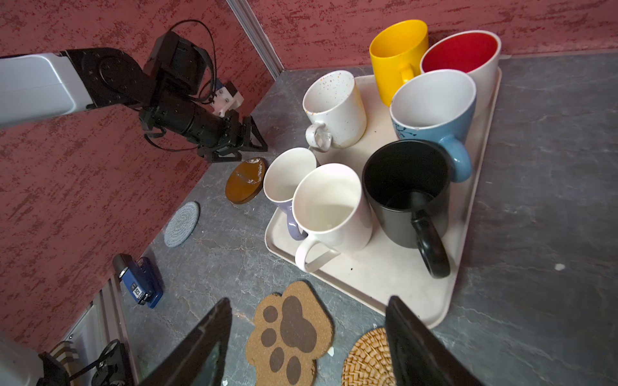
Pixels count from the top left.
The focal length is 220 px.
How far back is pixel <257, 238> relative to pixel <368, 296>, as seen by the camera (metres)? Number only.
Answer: 0.13
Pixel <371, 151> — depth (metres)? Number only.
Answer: 0.37
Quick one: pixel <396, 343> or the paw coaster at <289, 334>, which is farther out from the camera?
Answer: paw coaster at <289, 334>
